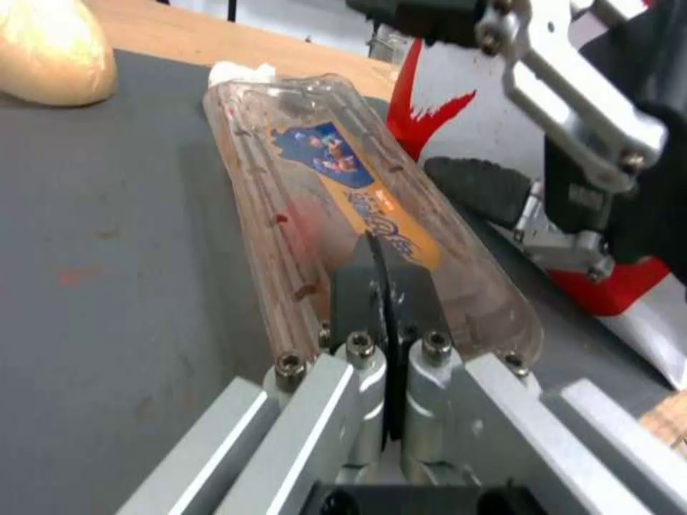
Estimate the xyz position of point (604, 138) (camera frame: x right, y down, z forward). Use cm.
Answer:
(7.1, -2.5, 9.4)

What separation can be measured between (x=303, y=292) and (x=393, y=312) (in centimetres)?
5.3

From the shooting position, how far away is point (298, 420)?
0.238 feet

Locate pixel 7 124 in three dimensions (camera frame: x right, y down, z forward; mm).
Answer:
(-173, -52, 177)

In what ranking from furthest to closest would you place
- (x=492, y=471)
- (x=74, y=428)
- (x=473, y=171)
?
(x=473, y=171)
(x=74, y=428)
(x=492, y=471)

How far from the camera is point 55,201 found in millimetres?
152

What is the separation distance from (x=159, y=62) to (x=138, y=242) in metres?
0.21

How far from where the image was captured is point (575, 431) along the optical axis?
0.239ft

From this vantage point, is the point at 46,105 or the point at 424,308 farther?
the point at 46,105

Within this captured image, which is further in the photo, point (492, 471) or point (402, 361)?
point (402, 361)

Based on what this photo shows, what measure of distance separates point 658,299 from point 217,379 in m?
0.22

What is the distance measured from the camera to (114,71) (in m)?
0.24

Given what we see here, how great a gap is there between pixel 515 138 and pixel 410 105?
105mm

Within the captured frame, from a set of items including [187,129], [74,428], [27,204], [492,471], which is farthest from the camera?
[187,129]

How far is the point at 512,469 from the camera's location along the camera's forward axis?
0.07 m

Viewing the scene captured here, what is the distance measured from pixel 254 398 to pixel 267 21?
2792 mm

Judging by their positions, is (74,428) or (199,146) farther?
(199,146)

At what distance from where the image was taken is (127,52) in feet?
0.98

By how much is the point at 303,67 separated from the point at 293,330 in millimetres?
397

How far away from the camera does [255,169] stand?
0.19 metres

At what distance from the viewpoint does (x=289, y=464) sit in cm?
6.4

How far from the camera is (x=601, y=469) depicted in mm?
60

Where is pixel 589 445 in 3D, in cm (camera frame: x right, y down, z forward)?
(5.1, 2.9, 7.1)
